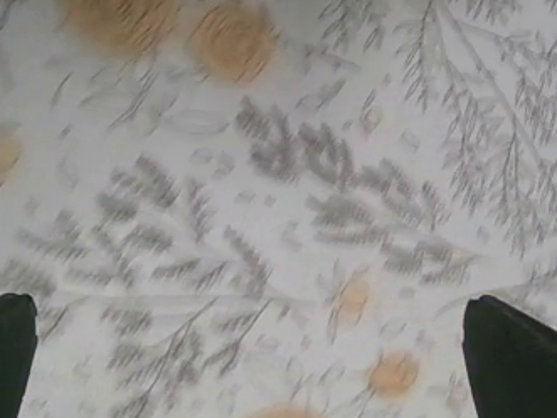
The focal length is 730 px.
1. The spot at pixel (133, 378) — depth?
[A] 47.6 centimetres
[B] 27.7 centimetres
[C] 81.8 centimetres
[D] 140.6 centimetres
B
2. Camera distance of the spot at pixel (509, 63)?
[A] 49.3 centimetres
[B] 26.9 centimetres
B
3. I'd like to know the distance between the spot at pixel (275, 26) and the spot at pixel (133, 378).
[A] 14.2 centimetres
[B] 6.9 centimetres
A
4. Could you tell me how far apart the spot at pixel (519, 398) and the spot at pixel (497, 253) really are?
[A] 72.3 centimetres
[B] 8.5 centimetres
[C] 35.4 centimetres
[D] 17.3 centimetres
D
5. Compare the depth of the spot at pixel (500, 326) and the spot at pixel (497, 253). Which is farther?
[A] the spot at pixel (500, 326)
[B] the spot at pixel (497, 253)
B
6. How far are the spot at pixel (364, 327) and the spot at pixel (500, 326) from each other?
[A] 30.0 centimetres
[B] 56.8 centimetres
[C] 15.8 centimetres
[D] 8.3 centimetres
C
